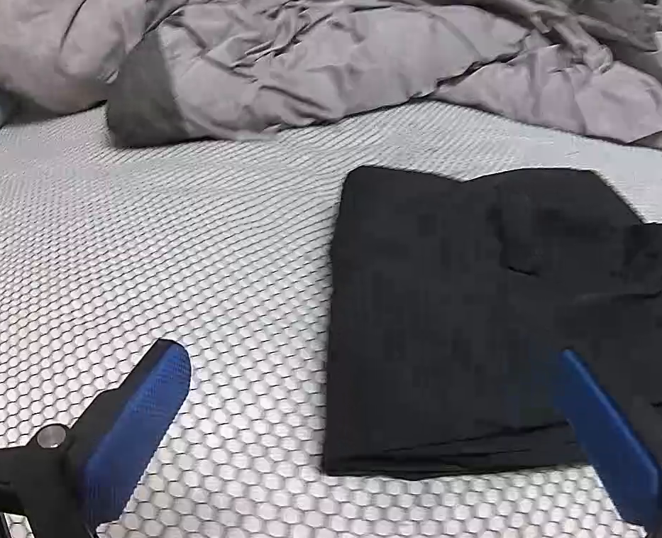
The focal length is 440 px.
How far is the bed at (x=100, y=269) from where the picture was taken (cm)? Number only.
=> 33.4
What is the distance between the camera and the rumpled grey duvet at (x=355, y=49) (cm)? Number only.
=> 58.6
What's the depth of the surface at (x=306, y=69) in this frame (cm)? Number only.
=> 56.5
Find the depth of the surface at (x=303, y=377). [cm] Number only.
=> 26.8
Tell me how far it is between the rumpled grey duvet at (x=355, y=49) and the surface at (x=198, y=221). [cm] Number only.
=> 37.5
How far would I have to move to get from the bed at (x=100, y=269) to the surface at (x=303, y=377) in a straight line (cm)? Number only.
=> 20.1
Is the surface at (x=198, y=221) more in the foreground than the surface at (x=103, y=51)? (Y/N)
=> Y
